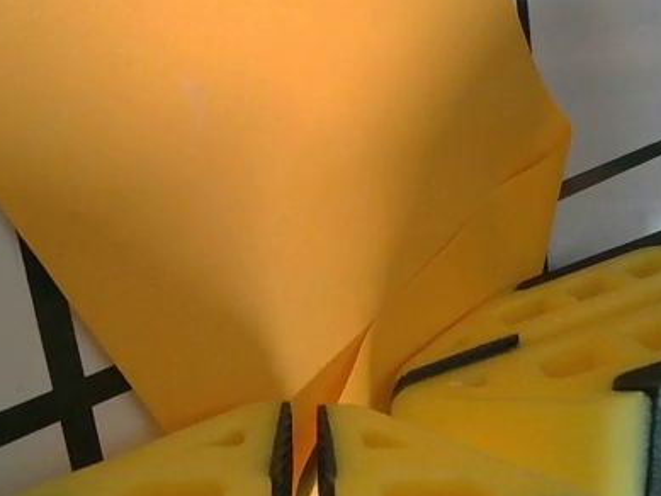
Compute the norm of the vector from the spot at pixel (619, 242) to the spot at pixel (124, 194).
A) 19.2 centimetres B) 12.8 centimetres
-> B) 12.8 centimetres
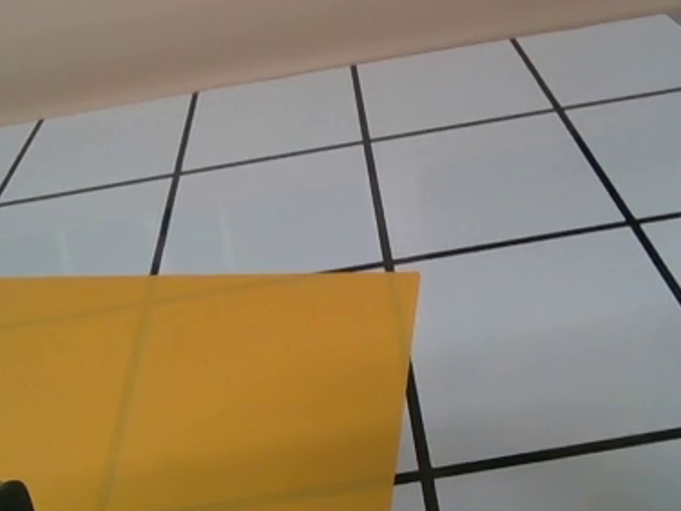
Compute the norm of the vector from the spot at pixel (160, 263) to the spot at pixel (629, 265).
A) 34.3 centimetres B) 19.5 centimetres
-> B) 19.5 centimetres
